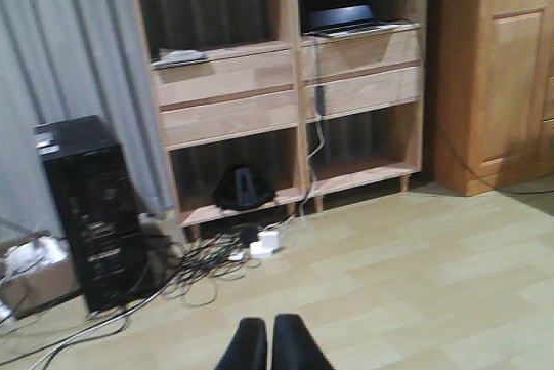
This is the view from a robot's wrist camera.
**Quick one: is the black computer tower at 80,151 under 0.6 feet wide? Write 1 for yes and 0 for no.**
0

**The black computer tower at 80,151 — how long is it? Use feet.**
2.4

